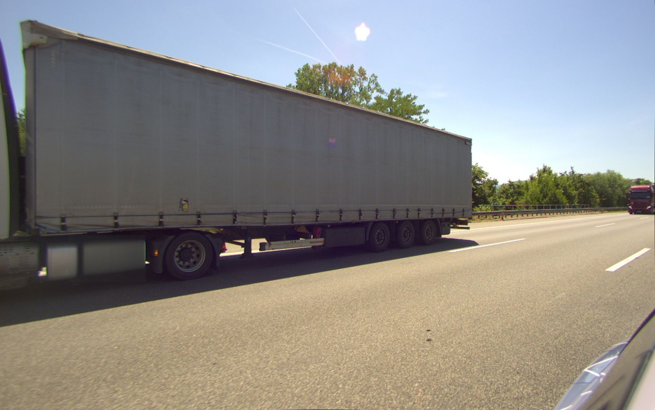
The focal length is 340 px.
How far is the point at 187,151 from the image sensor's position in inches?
254

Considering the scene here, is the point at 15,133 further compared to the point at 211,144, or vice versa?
the point at 211,144

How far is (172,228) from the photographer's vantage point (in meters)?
7.04

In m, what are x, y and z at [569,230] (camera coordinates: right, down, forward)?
(12.36, 1.42, 16.97)

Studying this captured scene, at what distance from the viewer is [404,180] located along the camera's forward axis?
1082 cm

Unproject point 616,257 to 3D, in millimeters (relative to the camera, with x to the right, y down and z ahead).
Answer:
(7609, 1408, 8794)

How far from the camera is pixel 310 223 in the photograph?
8941mm

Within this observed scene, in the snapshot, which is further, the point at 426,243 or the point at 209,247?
the point at 426,243

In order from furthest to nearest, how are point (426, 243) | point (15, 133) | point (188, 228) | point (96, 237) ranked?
point (426, 243) → point (188, 228) → point (96, 237) → point (15, 133)

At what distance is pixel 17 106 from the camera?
16.4 ft

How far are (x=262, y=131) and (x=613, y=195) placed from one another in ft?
276

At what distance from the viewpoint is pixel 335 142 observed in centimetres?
893

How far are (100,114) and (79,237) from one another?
80.1 inches

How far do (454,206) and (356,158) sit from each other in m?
5.38

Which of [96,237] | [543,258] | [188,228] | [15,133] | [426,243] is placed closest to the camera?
[15,133]

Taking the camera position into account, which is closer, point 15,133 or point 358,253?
point 15,133

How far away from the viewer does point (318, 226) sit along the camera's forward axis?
9244 mm

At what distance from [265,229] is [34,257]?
13.7 ft

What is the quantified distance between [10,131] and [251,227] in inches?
175

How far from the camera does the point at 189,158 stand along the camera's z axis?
6487 millimetres

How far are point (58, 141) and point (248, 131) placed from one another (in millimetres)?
3269

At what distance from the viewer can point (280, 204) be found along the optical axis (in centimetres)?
779

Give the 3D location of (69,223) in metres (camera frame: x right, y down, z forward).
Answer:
(-3.96, 0.34, 5.30)
